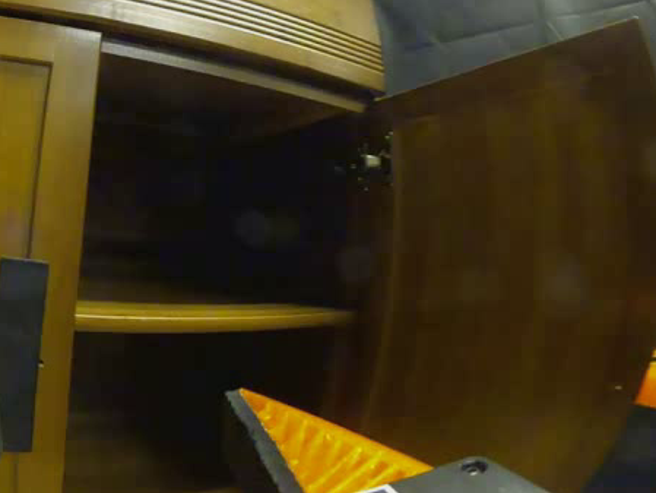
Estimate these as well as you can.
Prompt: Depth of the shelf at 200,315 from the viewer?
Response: 37.6 cm

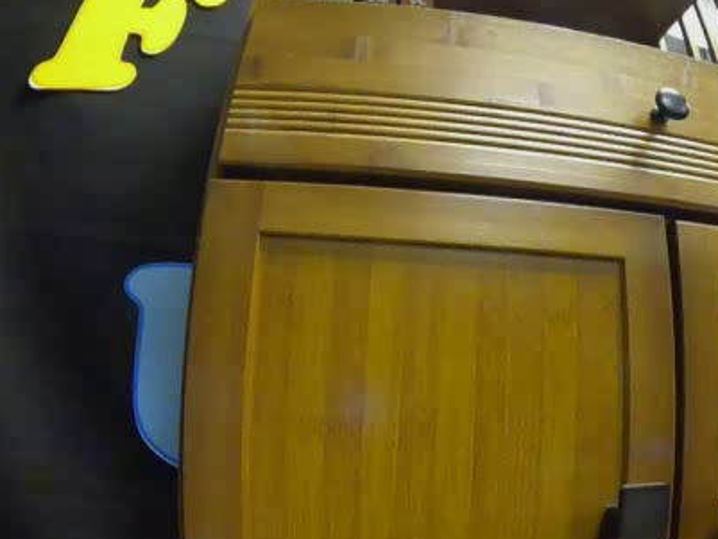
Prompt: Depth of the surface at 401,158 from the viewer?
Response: 33.1 cm

